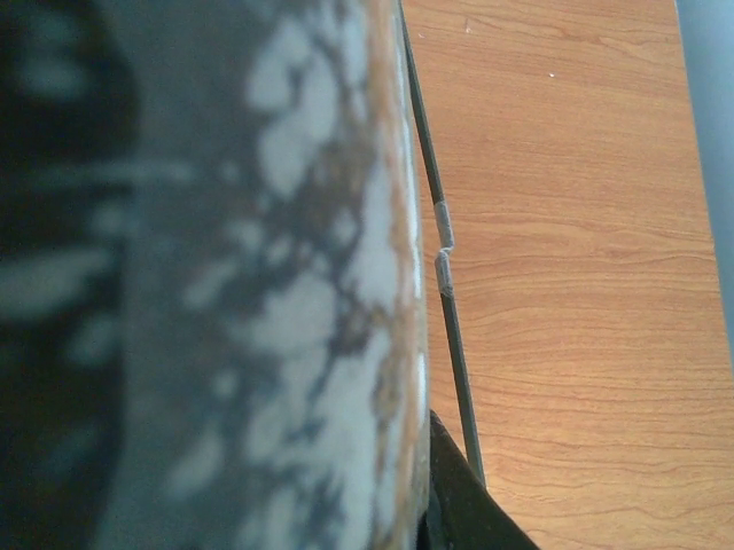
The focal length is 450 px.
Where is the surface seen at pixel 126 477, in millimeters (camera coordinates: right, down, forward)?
(-23, 20, 43)

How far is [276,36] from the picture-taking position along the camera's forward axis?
2.08 inches

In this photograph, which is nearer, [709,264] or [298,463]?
[298,463]

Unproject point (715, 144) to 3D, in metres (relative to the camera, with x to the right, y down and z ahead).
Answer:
(0.332, -0.122, 0.422)

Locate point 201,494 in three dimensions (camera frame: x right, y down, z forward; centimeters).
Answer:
(-1.7, 2.3, 4.6)

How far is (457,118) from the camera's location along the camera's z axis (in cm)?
33.6

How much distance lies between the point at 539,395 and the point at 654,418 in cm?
9.0

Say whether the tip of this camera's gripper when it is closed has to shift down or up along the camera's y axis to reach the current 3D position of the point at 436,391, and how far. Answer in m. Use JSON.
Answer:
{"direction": "down", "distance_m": 0.044}

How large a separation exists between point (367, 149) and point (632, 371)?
330 mm

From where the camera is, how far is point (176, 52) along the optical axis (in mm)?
46

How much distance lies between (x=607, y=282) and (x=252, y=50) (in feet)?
1.117

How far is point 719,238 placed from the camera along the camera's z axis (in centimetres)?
41.1

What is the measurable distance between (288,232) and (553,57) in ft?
1.288

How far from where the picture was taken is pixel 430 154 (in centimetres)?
32.3

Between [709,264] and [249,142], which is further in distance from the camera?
[709,264]

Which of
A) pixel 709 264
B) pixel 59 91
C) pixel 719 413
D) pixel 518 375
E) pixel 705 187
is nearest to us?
pixel 59 91

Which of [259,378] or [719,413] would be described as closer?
[259,378]

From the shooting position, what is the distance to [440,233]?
0.309 m

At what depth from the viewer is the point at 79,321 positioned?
41 mm

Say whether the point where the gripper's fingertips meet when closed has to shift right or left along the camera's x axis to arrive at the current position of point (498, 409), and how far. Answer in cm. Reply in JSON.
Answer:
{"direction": "right", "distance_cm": 8.5}

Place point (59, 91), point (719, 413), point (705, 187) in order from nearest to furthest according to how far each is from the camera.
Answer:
point (59, 91) → point (719, 413) → point (705, 187)

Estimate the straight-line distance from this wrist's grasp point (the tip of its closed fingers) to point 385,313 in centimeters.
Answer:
4.0

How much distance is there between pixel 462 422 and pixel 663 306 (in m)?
0.184

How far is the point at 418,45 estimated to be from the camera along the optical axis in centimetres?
34.3

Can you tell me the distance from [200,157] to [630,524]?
0.360 metres

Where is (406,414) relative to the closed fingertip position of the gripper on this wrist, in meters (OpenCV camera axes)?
(0.005, -0.011, -0.028)

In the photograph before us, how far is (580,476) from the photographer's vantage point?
0.295m
